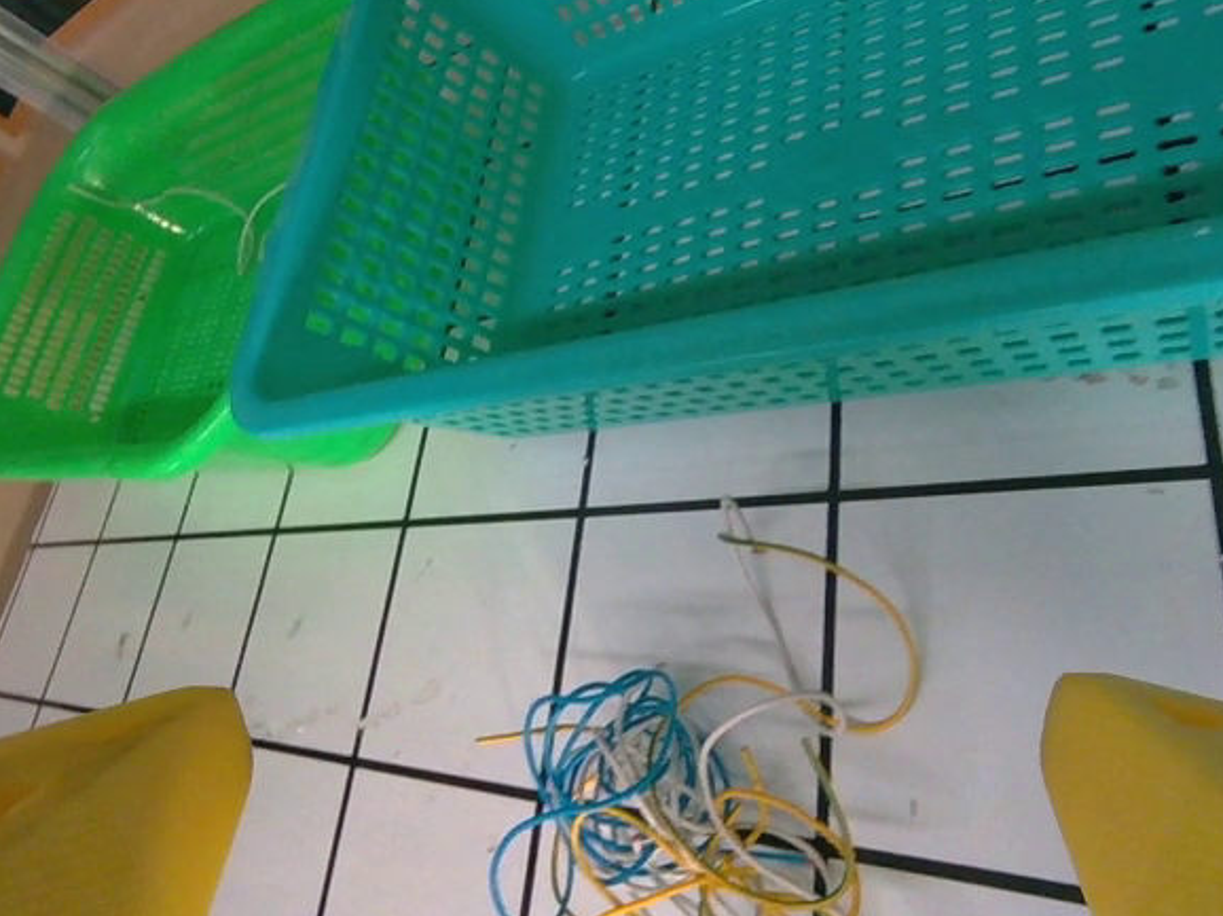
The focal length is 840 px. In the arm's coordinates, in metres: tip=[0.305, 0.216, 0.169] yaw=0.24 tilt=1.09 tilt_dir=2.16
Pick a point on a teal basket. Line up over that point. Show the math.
Teal basket: pixel (652, 161)
Spot straight below the gripper: (996, 814)
Error right in the picture ≈ -0.081 m
Error up in the picture ≈ 0.264 m
Picture right, in the arm's axes = (cos(yaw), sin(yaw)) = (cos(0.24), sin(0.24)) = (0.971, 0.238)
Picture up, in the arm's axes = (-sin(yaw), cos(yaw)) = (-0.238, 0.971)
Move = error right × picture right + error up × picture up = -0.081 × (0.971, 0.238) + 0.264 × (-0.238, 0.971) = (-0.141, 0.237) m
Target = tip + move = (0.305, 0.216) + (-0.141, 0.237) = (0.164, 0.453) m
Length of the move = √((-0.141)² + 0.237²) = 0.276 m
Already lined up (within 0.02 m)? 0.276 ≥ 0.02, so no
